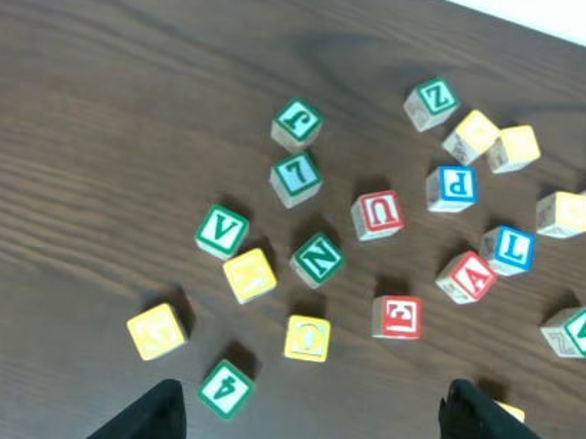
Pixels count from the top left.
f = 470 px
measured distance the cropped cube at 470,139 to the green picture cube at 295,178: 15 centimeters
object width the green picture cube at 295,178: 4 centimeters
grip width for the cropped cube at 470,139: 4 centimeters
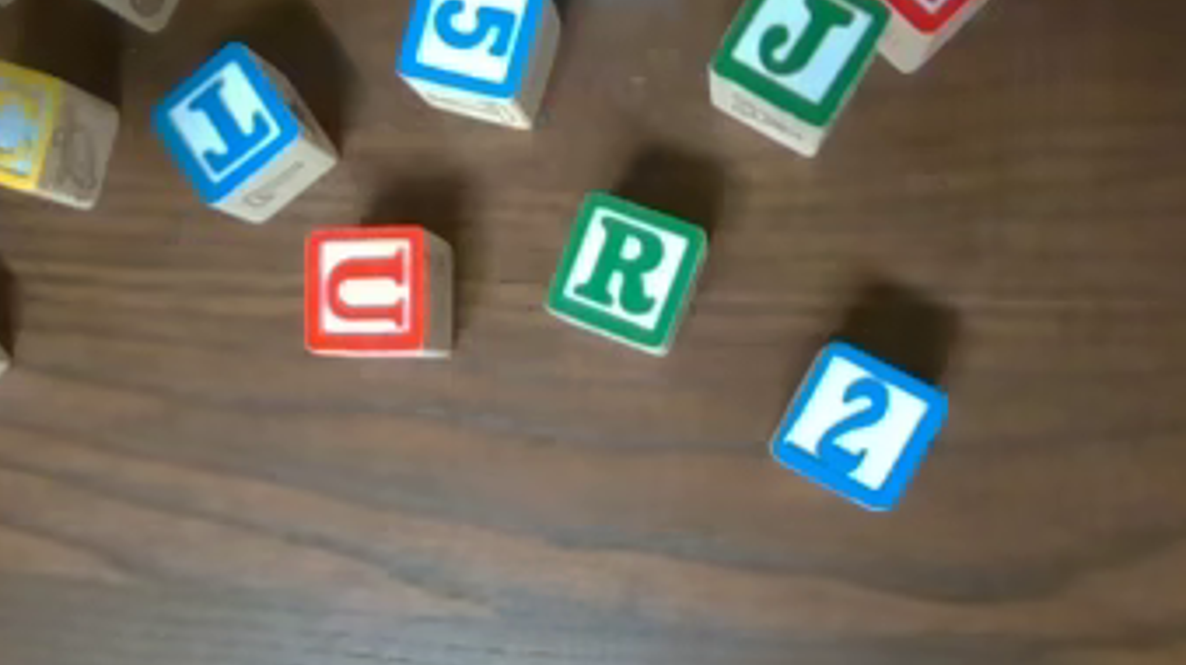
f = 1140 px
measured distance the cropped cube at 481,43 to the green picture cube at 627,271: 6 centimeters
